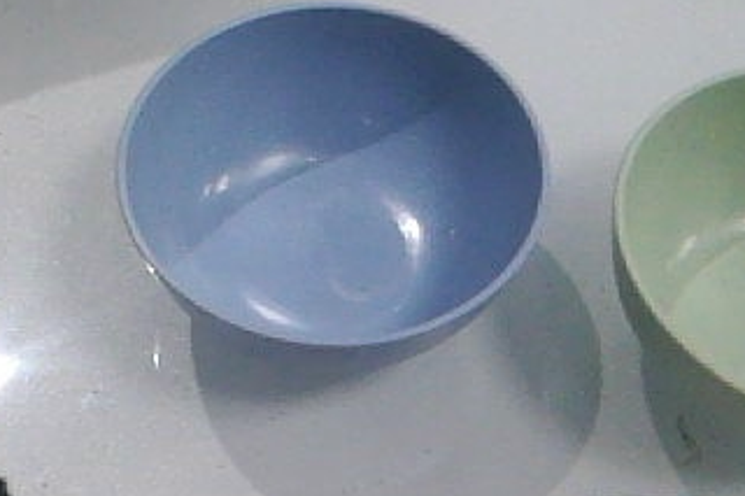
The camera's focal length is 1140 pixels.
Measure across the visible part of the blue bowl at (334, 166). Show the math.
Actual span ≈ 13.1 cm
Opposite edges: (119, 176), (543, 176)
Span in the image = 543 - 119 = 424 px
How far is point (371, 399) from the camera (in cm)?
37.4
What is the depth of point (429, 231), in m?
0.404
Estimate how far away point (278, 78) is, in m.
0.403
